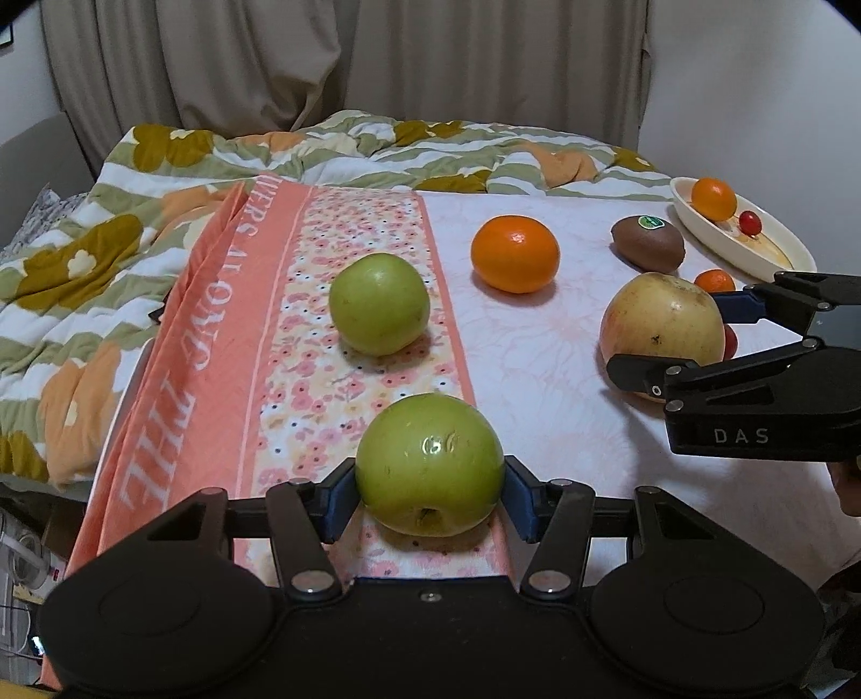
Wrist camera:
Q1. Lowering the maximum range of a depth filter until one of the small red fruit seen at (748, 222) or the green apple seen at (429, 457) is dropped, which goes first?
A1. The small red fruit

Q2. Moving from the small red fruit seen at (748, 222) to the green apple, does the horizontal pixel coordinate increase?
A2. No

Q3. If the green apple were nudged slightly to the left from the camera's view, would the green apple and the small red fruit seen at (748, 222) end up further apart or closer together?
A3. Further apart

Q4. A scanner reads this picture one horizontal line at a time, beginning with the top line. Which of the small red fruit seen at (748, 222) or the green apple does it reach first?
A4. The small red fruit

